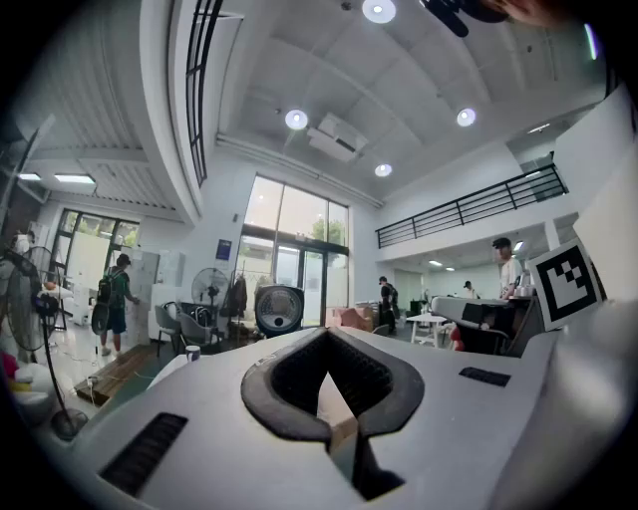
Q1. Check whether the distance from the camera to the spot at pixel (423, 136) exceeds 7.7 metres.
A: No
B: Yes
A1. A: No

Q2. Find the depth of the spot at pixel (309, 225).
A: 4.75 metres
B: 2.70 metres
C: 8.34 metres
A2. A: 4.75 metres

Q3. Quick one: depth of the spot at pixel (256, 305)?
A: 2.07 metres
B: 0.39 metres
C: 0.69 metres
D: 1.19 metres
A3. C: 0.69 metres

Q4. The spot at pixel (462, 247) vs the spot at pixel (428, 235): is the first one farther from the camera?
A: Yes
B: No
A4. B: No

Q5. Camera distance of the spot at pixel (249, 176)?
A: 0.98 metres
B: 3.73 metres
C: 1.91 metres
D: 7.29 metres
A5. B: 3.73 metres

